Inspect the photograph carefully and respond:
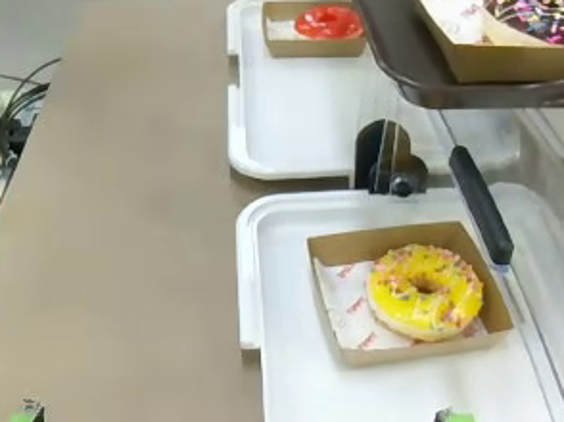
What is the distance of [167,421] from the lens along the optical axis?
0.497 metres

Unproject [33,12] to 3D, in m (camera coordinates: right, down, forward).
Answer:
(-1.160, -0.954, 3.061)

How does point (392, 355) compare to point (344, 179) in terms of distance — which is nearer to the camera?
point (392, 355)

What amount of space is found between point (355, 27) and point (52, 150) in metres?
0.439

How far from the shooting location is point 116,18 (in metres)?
1.059

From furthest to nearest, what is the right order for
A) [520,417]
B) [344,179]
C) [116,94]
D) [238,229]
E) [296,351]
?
[116,94], [344,179], [238,229], [296,351], [520,417]

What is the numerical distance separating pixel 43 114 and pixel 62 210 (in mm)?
209

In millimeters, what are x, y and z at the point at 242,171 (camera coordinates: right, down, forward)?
(-39, -39, 694)

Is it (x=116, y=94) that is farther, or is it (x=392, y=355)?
(x=116, y=94)

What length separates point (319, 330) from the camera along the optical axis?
55.5 cm

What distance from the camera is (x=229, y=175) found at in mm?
729

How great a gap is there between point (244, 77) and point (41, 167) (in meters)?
0.273

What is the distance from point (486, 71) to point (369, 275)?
9.18 inches

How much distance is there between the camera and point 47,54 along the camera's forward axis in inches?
106.12

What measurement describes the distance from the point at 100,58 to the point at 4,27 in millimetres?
2330

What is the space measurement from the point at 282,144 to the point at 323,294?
245 mm

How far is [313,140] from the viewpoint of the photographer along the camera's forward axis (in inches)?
30.05

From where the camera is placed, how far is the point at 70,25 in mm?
2905

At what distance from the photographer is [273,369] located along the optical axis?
1.721 ft

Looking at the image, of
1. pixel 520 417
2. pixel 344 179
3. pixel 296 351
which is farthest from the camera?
pixel 344 179

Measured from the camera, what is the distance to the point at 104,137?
79.1 cm

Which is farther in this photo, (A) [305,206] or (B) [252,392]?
(A) [305,206]

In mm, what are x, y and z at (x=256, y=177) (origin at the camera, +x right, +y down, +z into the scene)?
(-27, -35, 723)
